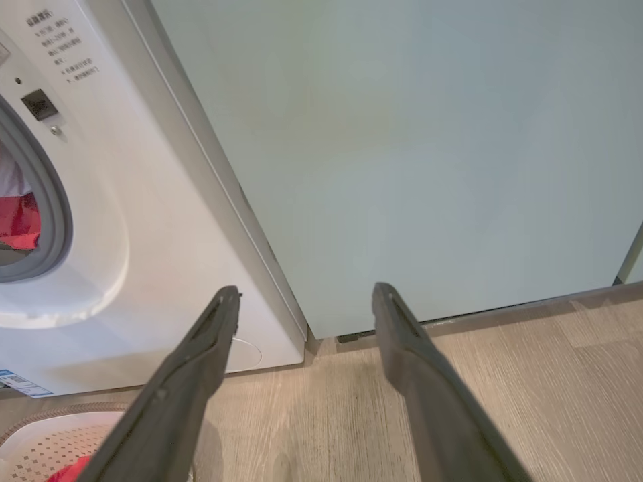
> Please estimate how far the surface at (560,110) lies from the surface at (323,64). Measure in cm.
About 20.4 cm
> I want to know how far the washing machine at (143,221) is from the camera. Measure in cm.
About 32.2 cm
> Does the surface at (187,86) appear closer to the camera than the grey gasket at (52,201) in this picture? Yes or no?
Yes
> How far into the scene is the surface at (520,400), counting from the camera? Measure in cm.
About 45.1 cm
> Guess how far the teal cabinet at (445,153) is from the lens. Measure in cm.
About 30.0 cm
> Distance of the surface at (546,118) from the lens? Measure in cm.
About 28.4 cm
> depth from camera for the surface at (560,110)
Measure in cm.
About 27.9 cm
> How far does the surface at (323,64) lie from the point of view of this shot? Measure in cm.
About 24.2 cm
